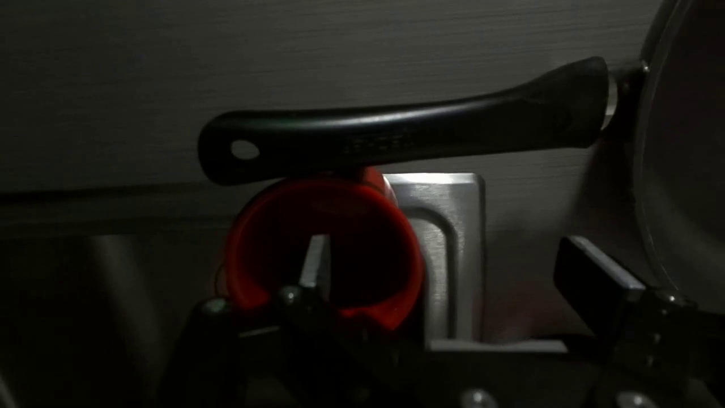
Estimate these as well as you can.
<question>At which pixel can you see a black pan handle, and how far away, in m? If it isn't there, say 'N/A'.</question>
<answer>(397,134), 0.170 metres</answer>
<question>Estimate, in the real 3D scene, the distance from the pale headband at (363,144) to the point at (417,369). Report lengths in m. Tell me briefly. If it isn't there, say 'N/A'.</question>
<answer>N/A</answer>
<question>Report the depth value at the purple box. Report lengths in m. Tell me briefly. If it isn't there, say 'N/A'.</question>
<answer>N/A</answer>
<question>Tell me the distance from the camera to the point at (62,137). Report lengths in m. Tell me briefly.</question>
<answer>The depth is 0.256 metres.</answer>
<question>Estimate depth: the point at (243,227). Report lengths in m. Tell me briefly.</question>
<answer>0.189 metres or so.</answer>
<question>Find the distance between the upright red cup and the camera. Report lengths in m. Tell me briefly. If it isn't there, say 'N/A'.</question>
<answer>The upright red cup sits about 0.215 metres away.</answer>
